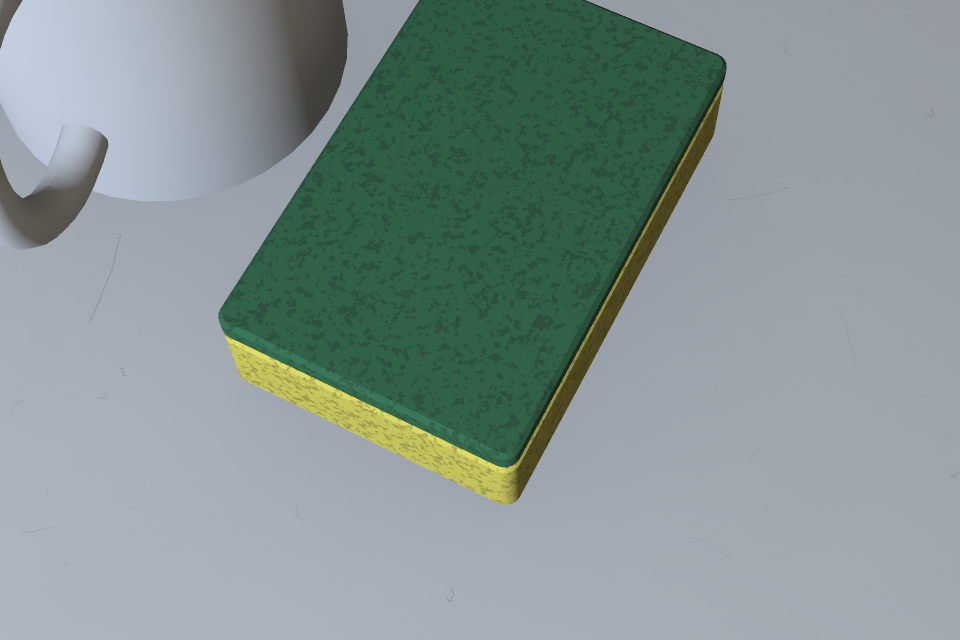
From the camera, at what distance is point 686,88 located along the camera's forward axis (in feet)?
1.142

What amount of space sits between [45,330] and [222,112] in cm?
6.1

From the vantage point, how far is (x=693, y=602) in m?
0.331

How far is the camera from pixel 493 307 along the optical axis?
328mm

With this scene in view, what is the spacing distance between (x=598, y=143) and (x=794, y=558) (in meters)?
0.091

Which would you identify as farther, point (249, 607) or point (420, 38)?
point (420, 38)

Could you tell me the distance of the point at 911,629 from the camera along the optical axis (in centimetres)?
32.8

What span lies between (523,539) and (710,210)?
8.5cm

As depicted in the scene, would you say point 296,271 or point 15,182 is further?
point 15,182

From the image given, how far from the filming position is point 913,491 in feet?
1.114

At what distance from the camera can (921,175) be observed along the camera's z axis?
1.216ft

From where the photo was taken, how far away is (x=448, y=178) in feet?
1.116

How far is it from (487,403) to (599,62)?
0.079 metres

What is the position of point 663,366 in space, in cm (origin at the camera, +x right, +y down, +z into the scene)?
(3.8, 1.0, 35.2)

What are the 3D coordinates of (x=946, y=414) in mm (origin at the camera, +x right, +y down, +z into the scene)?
(95, 19, 346)

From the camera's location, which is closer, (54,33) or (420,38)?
(54,33)

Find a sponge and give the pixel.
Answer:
[475, 230]

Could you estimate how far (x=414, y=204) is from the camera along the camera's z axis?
1.108 ft
